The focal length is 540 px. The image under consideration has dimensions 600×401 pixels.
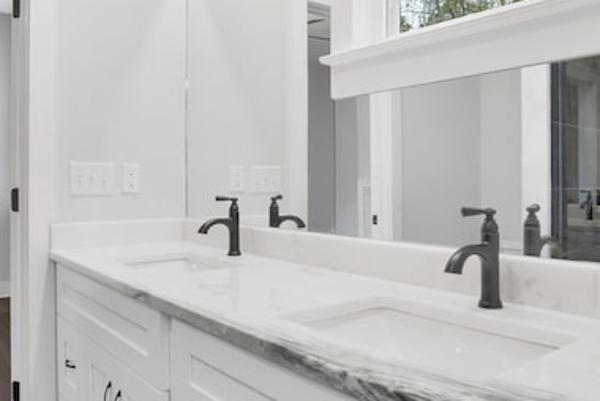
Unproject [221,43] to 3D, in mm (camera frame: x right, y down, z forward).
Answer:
(-315, -632, 2135)

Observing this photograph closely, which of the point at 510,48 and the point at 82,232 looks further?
the point at 82,232

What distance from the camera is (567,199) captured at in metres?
1.07

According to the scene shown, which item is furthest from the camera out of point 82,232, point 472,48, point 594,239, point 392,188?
point 82,232

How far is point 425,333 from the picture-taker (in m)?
1.10

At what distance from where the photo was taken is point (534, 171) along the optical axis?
44.5 inches

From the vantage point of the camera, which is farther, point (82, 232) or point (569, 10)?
point (82, 232)

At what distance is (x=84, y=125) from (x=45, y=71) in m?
0.24

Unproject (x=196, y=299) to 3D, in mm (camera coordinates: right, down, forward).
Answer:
(-216, 205, 1124)

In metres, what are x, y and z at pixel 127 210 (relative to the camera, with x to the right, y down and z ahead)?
(-0.69, 0.04, 2.13)

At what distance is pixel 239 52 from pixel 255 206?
61 cm

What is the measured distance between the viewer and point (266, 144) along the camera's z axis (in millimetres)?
1931

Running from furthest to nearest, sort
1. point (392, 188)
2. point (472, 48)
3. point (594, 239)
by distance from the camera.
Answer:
1. point (392, 188)
2. point (472, 48)
3. point (594, 239)

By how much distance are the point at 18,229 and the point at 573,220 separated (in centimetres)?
181

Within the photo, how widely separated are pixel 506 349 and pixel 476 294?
215 millimetres

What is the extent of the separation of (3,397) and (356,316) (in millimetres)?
2380

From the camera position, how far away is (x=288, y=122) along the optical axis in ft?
6.00

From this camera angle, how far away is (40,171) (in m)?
1.89

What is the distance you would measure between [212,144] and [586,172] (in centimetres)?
146

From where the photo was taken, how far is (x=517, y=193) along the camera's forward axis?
3.79 ft

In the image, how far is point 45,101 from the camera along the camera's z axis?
189 centimetres

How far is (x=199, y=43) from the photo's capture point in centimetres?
223

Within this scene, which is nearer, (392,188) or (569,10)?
(569,10)
